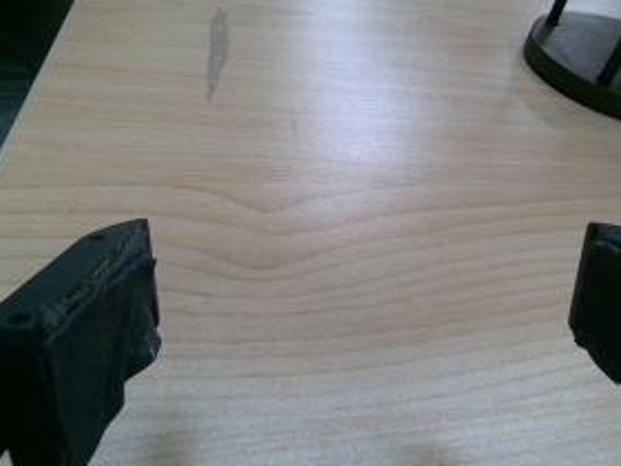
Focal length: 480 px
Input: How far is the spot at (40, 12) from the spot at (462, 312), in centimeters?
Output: Around 139.1 centimeters, point to point.
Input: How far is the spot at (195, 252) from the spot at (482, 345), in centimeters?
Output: Around 9.1 centimeters, point to point.
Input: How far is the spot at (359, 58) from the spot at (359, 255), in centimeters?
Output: Around 13.6 centimeters, point to point.
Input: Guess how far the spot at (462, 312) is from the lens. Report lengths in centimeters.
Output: Around 14.6 centimeters.
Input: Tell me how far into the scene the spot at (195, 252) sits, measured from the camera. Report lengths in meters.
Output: 0.150 meters from the camera.
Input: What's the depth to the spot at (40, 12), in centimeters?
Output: Depth: 119.3 centimeters.
